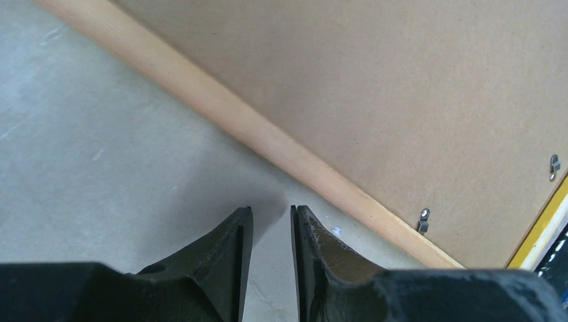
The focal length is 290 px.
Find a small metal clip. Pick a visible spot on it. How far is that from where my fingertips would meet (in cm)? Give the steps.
Where the fingertips would meet: pixel (273, 212), depth ≈ 14.8 cm
Small metal clip: pixel (554, 164), depth ≈ 24.0 cm
Ahead = object depth − fingertip depth = 24.0 − 14.8 = 9.2 cm
Right of the fingertips ≈ 23.2 cm
Down from the fingertips ≈ -2.5 cm
Straight-line distance = √(ahead² + right² + down²) = √(9.2² + 23.2² + (-2.5)²) = 25.1 cm
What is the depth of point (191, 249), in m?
0.088
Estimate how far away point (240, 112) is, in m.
0.131
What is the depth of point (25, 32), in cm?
10.3
